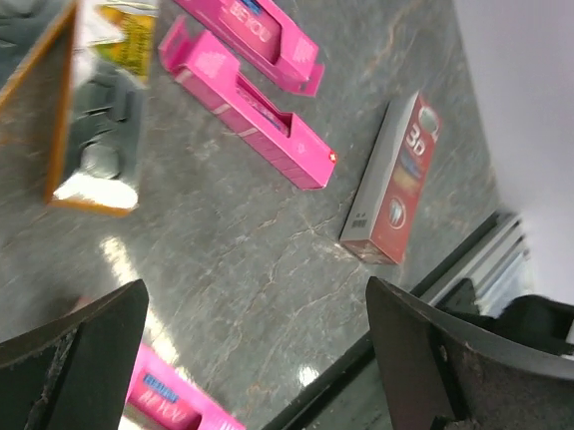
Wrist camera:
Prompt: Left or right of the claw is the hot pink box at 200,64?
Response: Left, no doubt.

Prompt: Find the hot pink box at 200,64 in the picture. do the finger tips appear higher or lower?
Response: In the picture, the finger tips appear lower than the hot pink box at 200,64.

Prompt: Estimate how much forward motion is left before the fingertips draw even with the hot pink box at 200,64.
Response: 0.205 m from the fingertips.

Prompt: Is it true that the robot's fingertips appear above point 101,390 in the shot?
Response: Yes.

